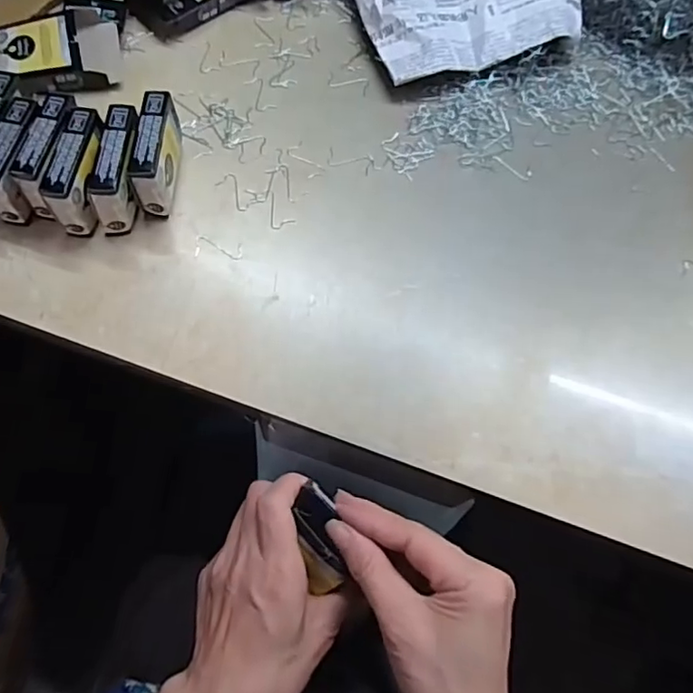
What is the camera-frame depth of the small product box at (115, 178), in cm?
40.3
